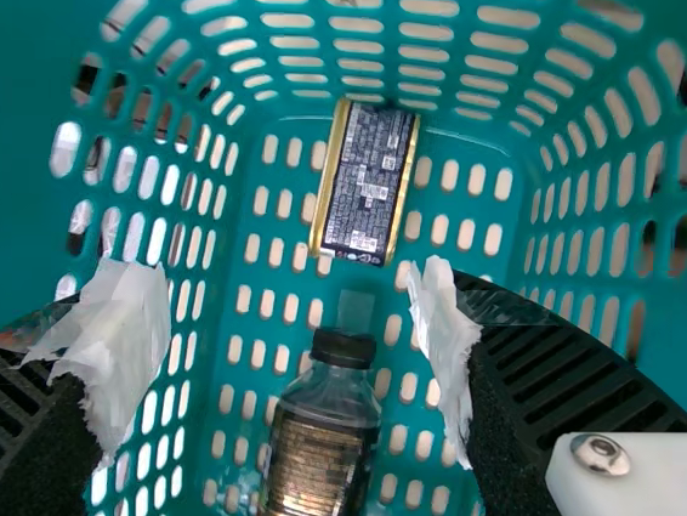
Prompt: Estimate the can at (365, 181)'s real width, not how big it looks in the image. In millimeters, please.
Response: 50

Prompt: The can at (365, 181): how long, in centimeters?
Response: 9.3

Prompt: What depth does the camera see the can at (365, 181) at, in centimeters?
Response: 27.9

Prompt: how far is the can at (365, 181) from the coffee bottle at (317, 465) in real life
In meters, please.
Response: 0.164

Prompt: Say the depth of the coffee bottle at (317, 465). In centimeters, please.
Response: 26.1

